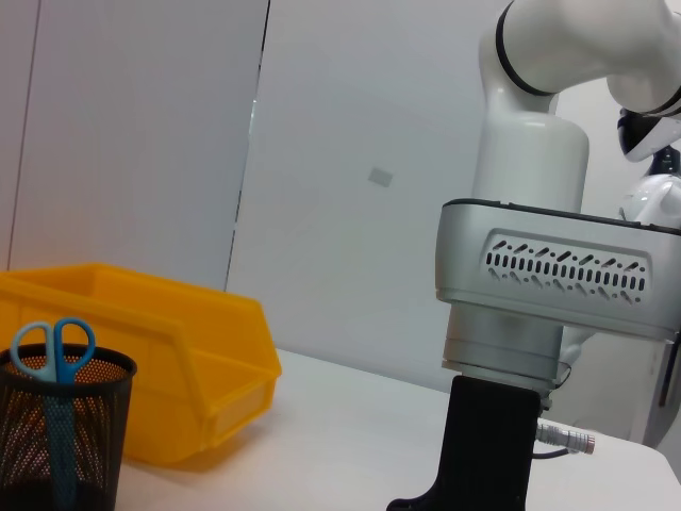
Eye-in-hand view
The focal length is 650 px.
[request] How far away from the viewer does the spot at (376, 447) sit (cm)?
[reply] around 61 centimetres
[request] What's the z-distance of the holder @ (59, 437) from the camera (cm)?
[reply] around 37 centimetres
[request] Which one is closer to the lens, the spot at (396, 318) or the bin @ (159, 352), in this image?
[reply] the bin @ (159, 352)
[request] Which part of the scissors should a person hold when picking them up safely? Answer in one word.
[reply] Handles
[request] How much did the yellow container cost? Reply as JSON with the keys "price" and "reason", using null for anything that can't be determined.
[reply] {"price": null, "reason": "The photo doesn't show what the container cost."}
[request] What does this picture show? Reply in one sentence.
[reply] A white robot arm stands over a white table that also holds a yellow plastic bin and a black mesh cup with blue-handled scissors in it.
